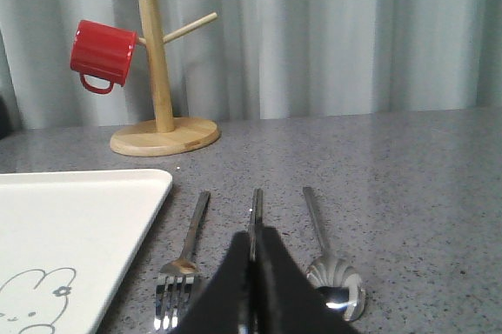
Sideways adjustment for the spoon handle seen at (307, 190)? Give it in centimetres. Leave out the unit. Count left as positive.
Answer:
-5.3
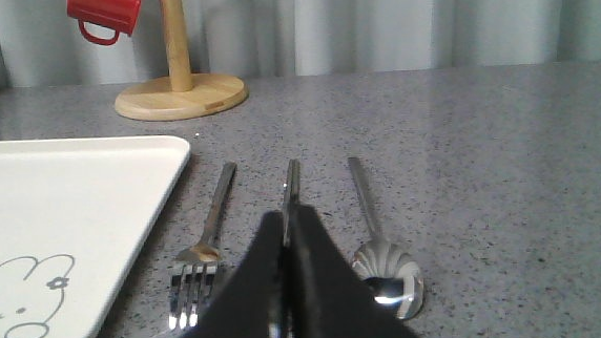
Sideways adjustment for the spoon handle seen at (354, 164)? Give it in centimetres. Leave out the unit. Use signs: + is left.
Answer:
-5.4
